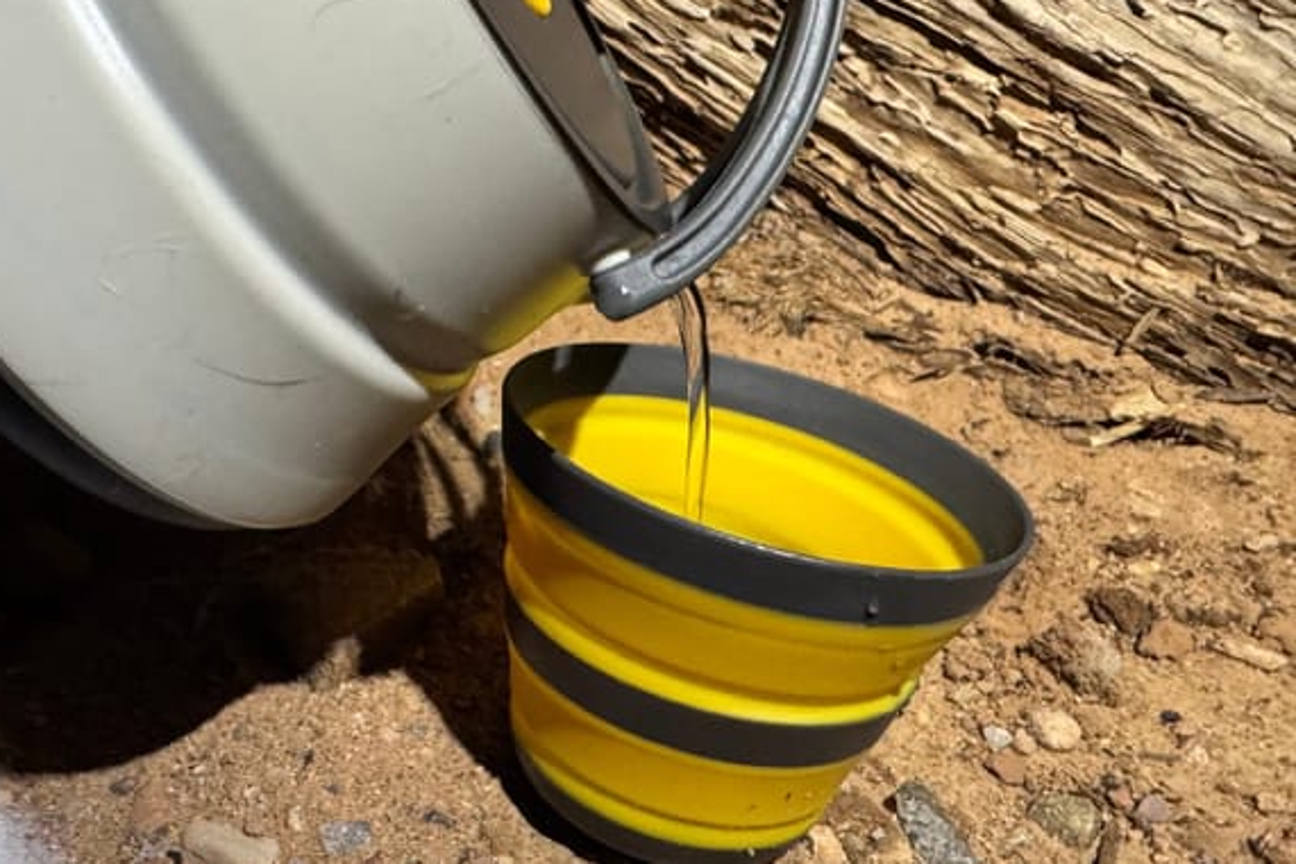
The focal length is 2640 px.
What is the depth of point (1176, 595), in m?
0.563
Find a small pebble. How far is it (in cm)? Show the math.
Pixel: (1081, 658)
Edge pixels: (1038, 636), (1117, 683)
Apparent span = sqrt((1117 - 1038)**2 + (683 - 636)**2) = 92 px
True span ~ 1.9 cm
Depth = focal length * true span / apparent span = 2640 * 1.9 / 92 = 54.5 cm
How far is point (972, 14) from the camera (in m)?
0.568
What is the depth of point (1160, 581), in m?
0.565
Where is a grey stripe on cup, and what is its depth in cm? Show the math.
Pixel: (684, 717)
Edge pixels: (516, 649), (865, 749)
Apparent span = sqrt((865 - 516)**2 + (749 - 649)**2) = 363 px
True span ~ 6.6 cm
Depth = focal length * true span / apparent span = 2640 * 6.6 / 363 = 48.0 cm
